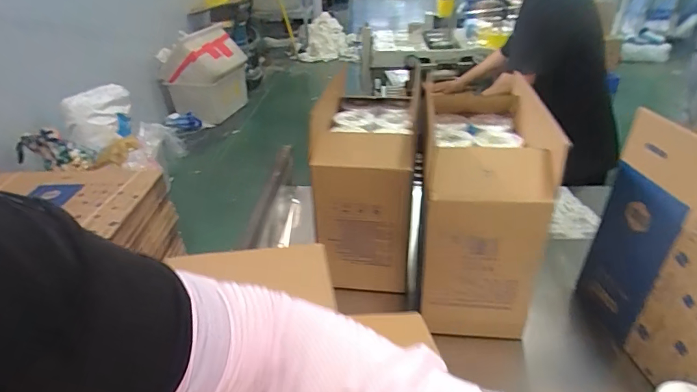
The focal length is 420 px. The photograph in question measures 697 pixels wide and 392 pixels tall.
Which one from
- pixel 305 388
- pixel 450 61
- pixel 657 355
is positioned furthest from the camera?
pixel 450 61

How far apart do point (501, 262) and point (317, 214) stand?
1.254ft

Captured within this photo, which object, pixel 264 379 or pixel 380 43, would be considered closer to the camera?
pixel 264 379

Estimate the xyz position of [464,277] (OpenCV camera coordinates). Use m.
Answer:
(0.219, 0.154, 0.792)

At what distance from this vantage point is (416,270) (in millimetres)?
994

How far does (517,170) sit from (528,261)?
170mm

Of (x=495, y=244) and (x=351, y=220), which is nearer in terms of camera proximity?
(x=495, y=244)

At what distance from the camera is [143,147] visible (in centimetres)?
234.4

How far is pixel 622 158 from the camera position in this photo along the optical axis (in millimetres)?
775

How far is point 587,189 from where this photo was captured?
140.0 centimetres

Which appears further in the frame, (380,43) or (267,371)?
(380,43)

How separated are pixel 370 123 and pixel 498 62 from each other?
106.6 centimetres

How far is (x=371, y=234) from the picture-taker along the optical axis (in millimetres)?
901

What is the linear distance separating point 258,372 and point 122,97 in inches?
96.18

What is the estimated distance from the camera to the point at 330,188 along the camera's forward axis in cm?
85.7

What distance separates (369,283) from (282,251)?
0.466 metres

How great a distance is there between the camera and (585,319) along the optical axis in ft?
3.070

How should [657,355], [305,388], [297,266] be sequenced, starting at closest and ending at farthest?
1. [305,388]
2. [297,266]
3. [657,355]

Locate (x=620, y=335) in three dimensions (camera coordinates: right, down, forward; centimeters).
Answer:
(55.1, 28.1, 85.3)

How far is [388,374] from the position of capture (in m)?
0.294

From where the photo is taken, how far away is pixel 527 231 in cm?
71.2

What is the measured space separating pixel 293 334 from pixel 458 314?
1.967 ft

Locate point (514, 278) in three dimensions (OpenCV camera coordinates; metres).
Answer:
(0.305, 0.152, 0.776)
